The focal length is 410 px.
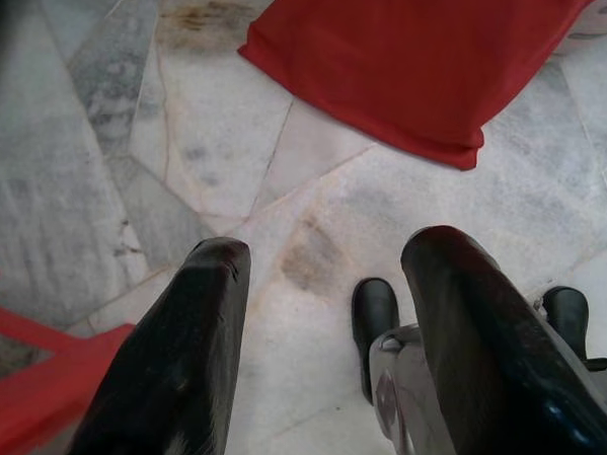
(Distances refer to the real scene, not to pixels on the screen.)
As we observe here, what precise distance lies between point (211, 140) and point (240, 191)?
9.4 cm

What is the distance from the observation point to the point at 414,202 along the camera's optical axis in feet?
2.06

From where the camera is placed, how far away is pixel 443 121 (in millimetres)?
547

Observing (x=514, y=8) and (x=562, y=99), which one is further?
(x=562, y=99)

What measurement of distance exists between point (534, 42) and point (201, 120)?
462 mm

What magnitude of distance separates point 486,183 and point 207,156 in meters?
0.44

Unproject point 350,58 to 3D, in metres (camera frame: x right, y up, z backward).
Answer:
(0.059, 0.213, -0.516)

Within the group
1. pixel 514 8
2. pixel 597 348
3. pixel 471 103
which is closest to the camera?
pixel 514 8

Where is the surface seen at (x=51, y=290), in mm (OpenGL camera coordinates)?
(-409, -102, -656)

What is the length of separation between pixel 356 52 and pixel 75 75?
46.5 centimetres

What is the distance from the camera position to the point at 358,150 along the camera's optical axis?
63.4 centimetres

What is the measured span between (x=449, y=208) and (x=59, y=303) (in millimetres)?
637

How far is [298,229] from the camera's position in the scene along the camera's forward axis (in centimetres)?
63.6

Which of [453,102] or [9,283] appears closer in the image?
[453,102]

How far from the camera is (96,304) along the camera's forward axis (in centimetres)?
65.2

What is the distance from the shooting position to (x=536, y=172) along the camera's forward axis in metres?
0.62

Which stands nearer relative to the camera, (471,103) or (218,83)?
(471,103)

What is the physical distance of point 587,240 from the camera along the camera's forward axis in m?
0.62

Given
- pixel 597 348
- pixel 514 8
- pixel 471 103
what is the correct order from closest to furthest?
pixel 514 8 → pixel 471 103 → pixel 597 348

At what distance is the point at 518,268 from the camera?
0.62 meters

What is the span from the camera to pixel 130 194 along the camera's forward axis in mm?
652

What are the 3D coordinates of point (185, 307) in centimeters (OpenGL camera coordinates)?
(-1.9, -1.3, -6.4)

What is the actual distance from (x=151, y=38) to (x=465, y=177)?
546 millimetres
